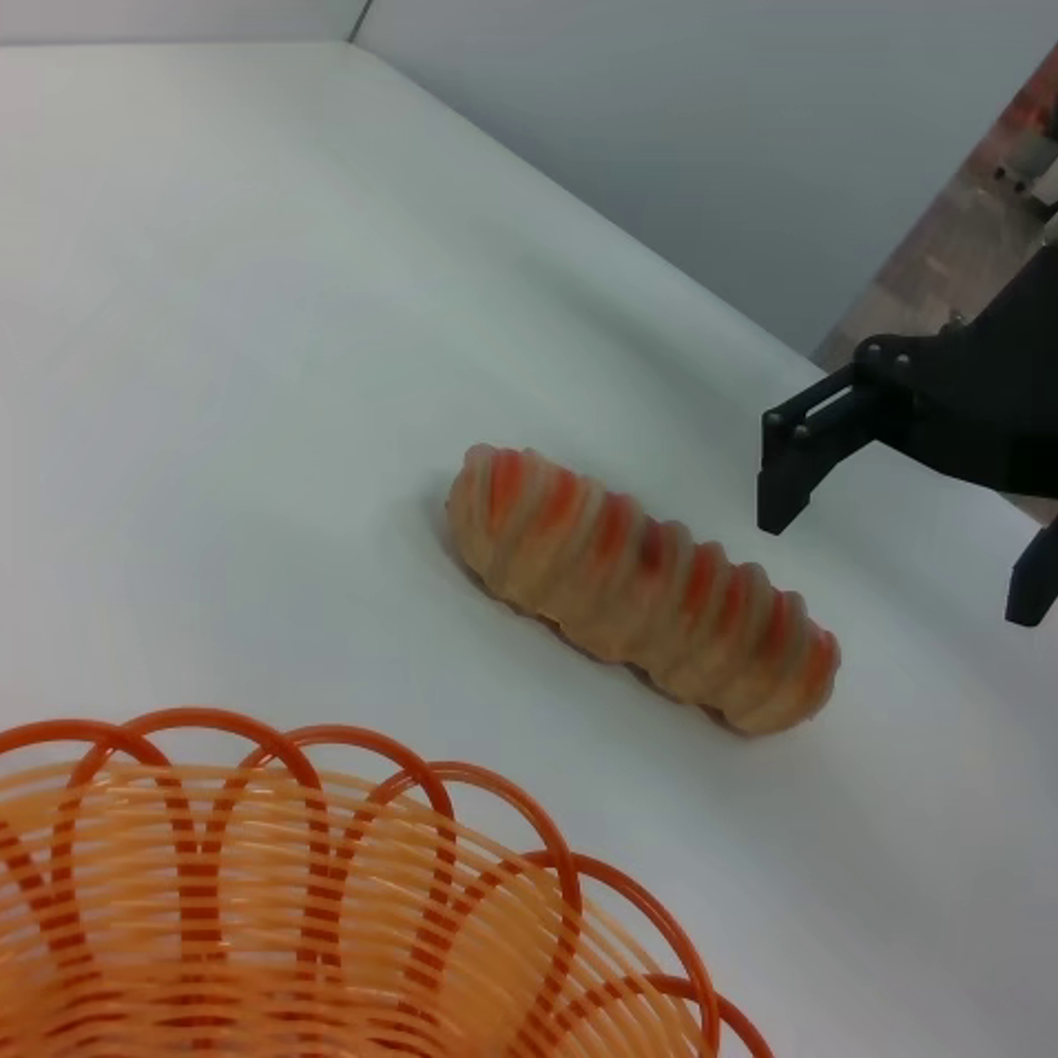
Toward the loaf: does the basket at (113, 901) go closer to the camera or farther from the camera?
farther
Is a finger opening of 10 centimeters wide enough for the loaf?
yes
Which side of the image would the basket at (113, 901) move toward on its way to the loaf, the left or the right?
right
To get the loaf onto the basket at (113, 901), is the required image direction down or up?
down
